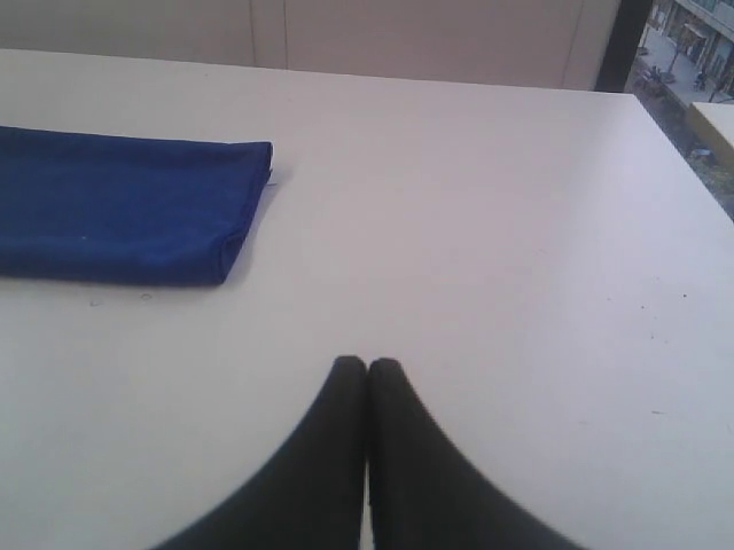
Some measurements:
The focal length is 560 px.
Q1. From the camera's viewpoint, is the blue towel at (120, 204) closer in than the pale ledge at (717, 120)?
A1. Yes.

